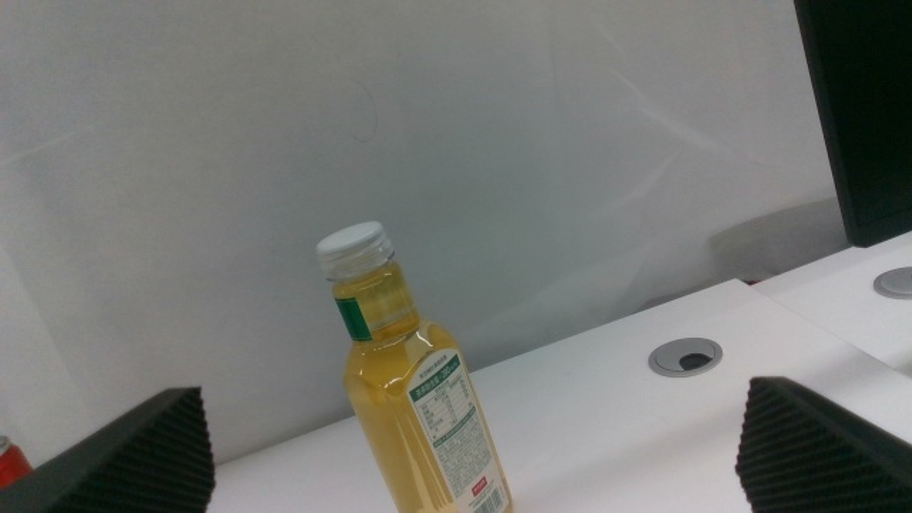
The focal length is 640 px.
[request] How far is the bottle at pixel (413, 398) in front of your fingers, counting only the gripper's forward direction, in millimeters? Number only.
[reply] 198
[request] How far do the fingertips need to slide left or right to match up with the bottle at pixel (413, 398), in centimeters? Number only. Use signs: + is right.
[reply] -3
